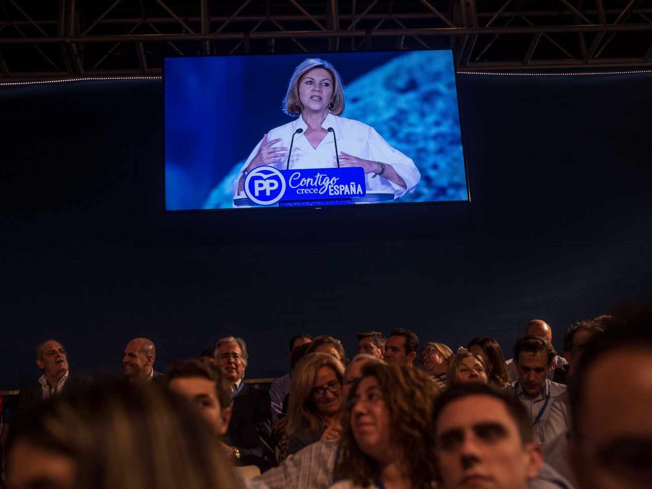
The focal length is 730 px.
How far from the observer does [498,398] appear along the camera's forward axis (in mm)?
1926

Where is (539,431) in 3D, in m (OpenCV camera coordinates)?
(1.00, 0.88, 3.43)

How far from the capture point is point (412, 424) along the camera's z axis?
87.9 inches

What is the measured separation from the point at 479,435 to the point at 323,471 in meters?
0.91

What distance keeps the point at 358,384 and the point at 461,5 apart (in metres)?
5.19

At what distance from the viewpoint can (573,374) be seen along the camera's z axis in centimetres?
65

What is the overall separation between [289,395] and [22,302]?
4039 mm

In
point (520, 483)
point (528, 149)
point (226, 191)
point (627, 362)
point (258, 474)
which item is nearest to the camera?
point (627, 362)

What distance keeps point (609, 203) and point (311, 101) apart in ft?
10.7

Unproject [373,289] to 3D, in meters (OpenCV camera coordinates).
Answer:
(0.46, 0.43, 7.01)

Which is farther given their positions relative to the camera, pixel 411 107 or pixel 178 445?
pixel 411 107

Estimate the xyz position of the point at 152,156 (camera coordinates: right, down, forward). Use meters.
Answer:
(-1.72, -0.87, 7.18)

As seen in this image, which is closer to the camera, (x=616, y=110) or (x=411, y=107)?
(x=411, y=107)

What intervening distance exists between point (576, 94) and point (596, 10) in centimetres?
82

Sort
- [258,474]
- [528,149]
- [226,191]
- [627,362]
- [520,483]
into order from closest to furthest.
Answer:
[627,362], [520,483], [258,474], [226,191], [528,149]

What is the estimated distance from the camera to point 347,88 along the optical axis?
6.44 metres

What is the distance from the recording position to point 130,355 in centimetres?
506

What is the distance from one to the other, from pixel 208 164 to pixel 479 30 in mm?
2729

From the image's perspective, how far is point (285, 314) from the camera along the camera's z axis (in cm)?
692

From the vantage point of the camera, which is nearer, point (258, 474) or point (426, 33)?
point (258, 474)

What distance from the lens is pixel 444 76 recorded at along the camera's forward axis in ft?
21.2

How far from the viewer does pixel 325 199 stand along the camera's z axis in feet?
20.3

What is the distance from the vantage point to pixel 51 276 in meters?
6.83
